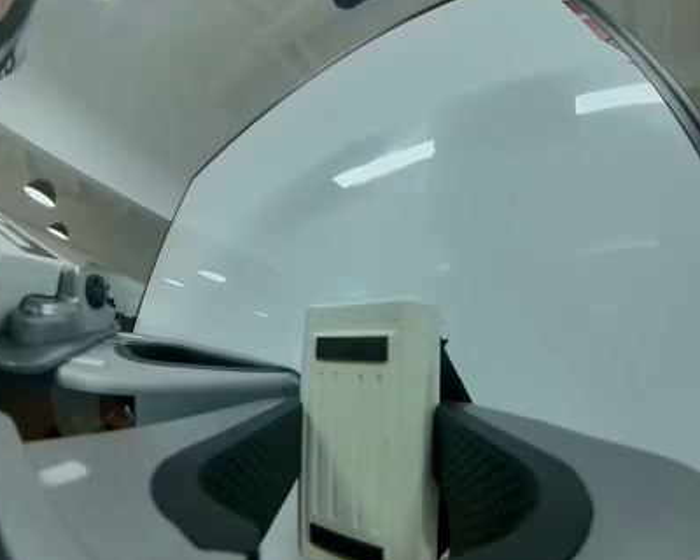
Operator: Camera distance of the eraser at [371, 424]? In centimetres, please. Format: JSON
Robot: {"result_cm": 8.3}
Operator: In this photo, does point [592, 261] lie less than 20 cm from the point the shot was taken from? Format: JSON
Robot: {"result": true}
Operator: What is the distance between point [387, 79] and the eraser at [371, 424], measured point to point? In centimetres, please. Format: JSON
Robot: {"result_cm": 38.2}
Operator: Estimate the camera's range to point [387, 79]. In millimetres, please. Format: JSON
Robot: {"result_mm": 296}
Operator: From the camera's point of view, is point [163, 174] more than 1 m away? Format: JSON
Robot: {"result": true}
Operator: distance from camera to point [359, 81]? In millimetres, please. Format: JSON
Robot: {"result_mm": 343}
